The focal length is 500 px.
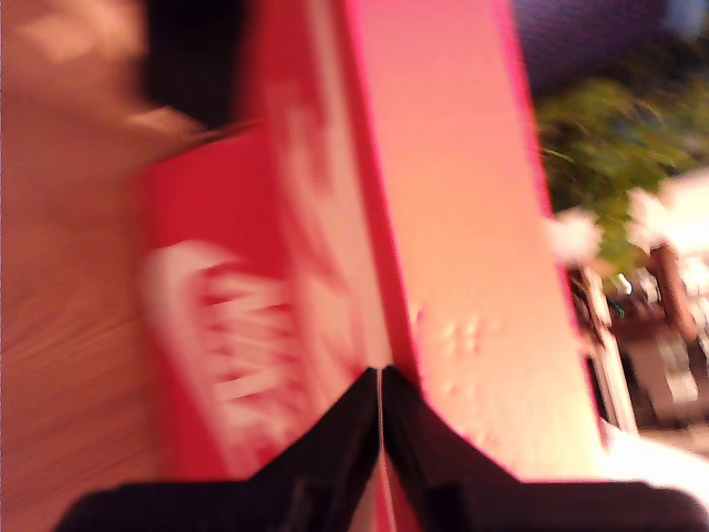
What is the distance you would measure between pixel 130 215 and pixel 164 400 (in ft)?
0.44

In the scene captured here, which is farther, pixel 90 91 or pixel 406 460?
pixel 90 91

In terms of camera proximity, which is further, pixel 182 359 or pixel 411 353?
pixel 182 359

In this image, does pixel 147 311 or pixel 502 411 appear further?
pixel 147 311

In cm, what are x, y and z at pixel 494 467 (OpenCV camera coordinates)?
(2.1, 3.1, 8.3)

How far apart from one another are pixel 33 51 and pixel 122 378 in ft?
0.71

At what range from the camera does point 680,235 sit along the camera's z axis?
2834mm

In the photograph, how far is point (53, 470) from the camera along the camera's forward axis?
0.28m

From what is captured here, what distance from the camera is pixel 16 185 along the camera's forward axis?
0.29m

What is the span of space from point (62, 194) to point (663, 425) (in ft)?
11.91

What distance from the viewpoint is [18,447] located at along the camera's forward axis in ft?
0.87

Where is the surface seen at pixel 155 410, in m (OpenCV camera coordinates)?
(-0.145, 0.092, 0.346)

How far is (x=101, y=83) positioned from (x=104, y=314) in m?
0.17

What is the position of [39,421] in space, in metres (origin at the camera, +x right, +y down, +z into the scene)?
(-0.181, 0.081, 0.278)

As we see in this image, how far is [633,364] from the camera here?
314.5cm

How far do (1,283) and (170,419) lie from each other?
13.4 cm

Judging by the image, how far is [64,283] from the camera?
0.31 metres

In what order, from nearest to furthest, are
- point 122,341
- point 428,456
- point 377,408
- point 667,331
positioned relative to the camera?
1. point 428,456
2. point 377,408
3. point 122,341
4. point 667,331

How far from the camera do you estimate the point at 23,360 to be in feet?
0.91

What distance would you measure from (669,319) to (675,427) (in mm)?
696

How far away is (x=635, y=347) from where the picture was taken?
3121 millimetres

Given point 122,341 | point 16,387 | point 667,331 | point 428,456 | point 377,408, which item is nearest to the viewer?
point 428,456

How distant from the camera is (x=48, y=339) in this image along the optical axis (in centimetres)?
29.2
